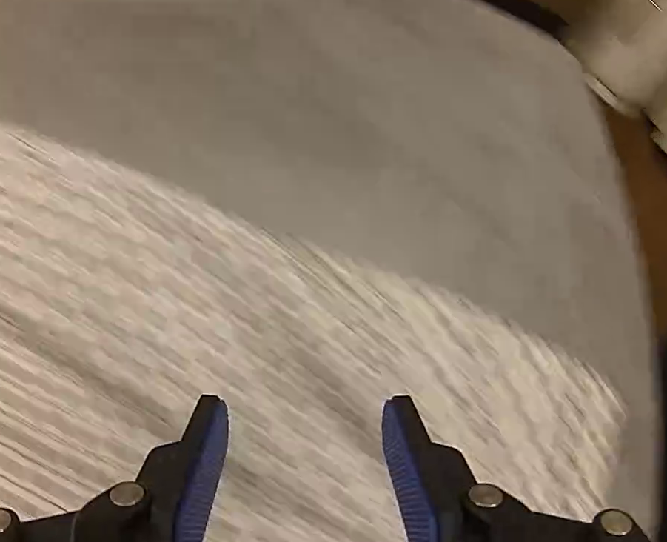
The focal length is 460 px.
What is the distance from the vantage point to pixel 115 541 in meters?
0.06

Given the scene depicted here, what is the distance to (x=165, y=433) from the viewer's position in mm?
177

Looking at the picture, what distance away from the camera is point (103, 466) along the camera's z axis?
162mm

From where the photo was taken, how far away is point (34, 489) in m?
0.15

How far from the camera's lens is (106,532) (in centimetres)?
6.2

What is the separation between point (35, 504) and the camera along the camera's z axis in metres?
0.14

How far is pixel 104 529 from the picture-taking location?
0.205 feet

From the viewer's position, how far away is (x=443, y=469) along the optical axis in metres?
0.09
